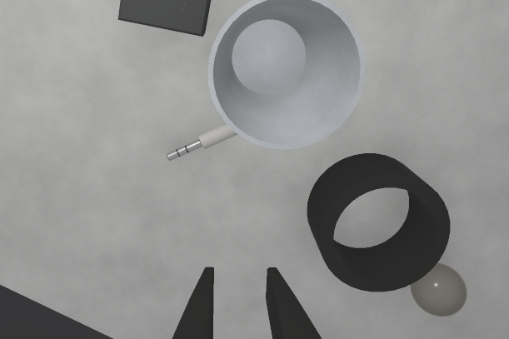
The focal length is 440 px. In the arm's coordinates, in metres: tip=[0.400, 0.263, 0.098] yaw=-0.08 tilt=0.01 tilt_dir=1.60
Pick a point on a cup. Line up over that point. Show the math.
Cup: at (286, 70)
Spot straight below the gripper: (228, 139)
Error right in the picture: about 0.044 m
Error up in the picture: about 0.057 m
Picture right, in the arm's axes = (cos(yaw), sin(yaw)) = (cos(-0.08), sin(-0.08)) = (0.997, -0.080)
Picture up, in the arm's axes = (-sin(yaw), cos(yaw)) = (0.080, 0.997)
Move = error right * picture right + error up * picture up = 0.044 * (0.997, -0.080) + 0.057 * (0.080, 0.997) = (0.048, 0.053) m
New position = tip + move = (0.400, 0.263) + (0.048, 0.053) = (0.448, 0.316) m
Length of the move = sqrt(0.048^2 + 0.053^2) = 0.072 m
Lined up already (within 0.02 m)? 0.072 >= 0.02, so no
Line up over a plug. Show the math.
Plug: at (204, 141)
Spot straight below the gripper: (228, 139)
Error right in the picture: about -0.019 m
Error up in the picture: about 0.001 m
Picture right, in the arm's axes = (cos(yaw), sin(yaw)) = (cos(-0.08), sin(-0.08)) = (0.997, -0.080)
Picture up, in the arm's axes = (-sin(yaw), cos(yaw)) = (0.080, 0.997)
Move = error right * picture right + error up * picture up = -0.019 * (0.997, -0.080) + 0.001 * (0.080, 0.997) = (-0.019, 0.003) m
New position = tip + move = (0.400, 0.263) + (-0.019, 0.003) = (0.381, 0.266) m
Length of the move = sqrt((-0.019)^2 + 0.003^2) = 0.019 m
Lined up already (within 0.02 m)? 0.019 < 0.02, so yes
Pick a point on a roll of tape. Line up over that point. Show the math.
Roll of tape: at (393, 253)
Spot straight below the gripper: (228, 139)
Error right in the picture: about 0.138 m
Error up in the picture: about -0.089 m
Picture right, in the arm's axes = (cos(yaw), sin(yaw)) = (cos(-0.08), sin(-0.08)) = (0.997, -0.080)
Picture up, in the arm's axes = (-sin(yaw), cos(yaw)) = (0.080, 0.997)
Move = error right * picture right + error up * picture up = 0.138 * (0.997, -0.080) + (-0.089) * (0.080, 0.997) = (0.130, -0.100) m
New position = tip + move = (0.400, 0.263) + (0.130, -0.100) = (0.530, 0.163) m
Length of the move = sqrt(0.130^2 + (-0.100)^2) = 0.164 m
Lined up already (within 0.02 m)? 0.164 >= 0.02, so no
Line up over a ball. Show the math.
Ball: at (440, 291)
Spot straight below the gripper: (228, 139)
Error right in the picture: about 0.170 m
Error up in the picture: about -0.112 m
Picture right, in the arm's axes = (cos(yaw), sin(yaw)) = (cos(-0.08), sin(-0.08)) = (0.997, -0.080)
Picture up, in the arm's axes = (-sin(yaw), cos(yaw)) = (0.080, 0.997)
Move = error right * picture right + error up * picture up = 0.170 * (0.997, -0.080) + (-0.112) * (0.080, 0.997) = (0.161, -0.125) m
New position = tip + move = (0.400, 0.263) + (0.161, -0.125) = (0.561, 0.138) m
Length of the move = sqrt(0.161^2 + (-0.125)^2) = 0.204 m
Lined up already (within 0.02 m)? 0.204 >= 0.02, so no
